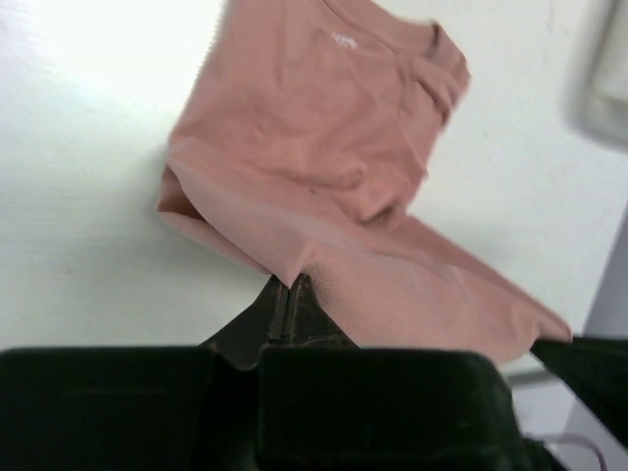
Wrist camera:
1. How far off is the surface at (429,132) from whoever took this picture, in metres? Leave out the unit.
0.39
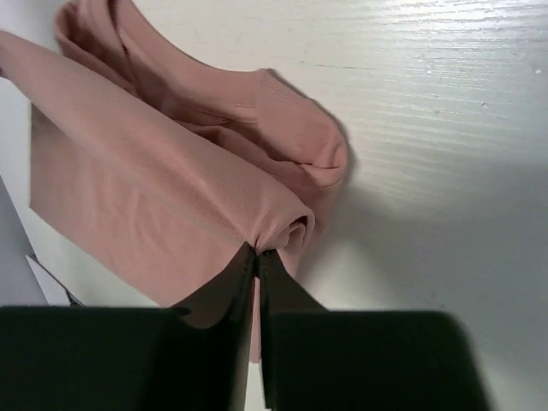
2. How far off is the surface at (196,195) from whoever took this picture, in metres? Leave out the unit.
0.16
